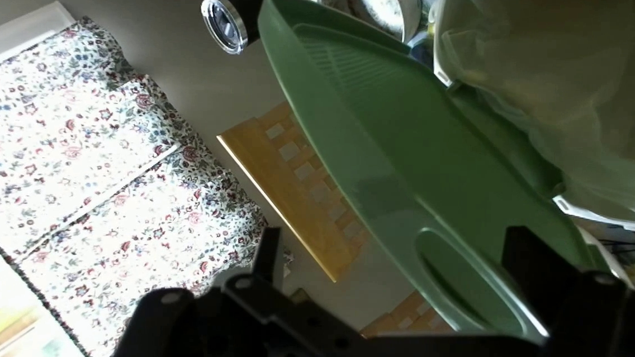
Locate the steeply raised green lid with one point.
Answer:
[432,159]

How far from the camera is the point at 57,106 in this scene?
1347mm

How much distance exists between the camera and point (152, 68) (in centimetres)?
147.9

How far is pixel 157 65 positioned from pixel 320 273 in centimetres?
94.4

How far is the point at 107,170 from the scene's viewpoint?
136.5 centimetres

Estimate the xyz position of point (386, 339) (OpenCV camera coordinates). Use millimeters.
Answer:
(14, 32, 81)

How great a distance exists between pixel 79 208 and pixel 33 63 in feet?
1.63

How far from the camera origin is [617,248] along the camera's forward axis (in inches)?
21.96

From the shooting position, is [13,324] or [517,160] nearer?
[517,160]

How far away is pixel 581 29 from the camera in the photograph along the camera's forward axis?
0.28m

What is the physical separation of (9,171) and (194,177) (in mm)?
548

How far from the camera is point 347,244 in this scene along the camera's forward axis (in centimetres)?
100.2

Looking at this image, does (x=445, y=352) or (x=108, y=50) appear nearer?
(x=445, y=352)

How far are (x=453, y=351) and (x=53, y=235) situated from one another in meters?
1.46

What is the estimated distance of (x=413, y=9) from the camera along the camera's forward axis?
54.5cm

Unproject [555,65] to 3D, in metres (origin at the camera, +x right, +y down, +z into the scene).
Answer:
(0.161, -0.076, 0.279)

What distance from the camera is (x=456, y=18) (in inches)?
11.09

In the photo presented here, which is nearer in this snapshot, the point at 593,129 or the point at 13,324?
the point at 593,129
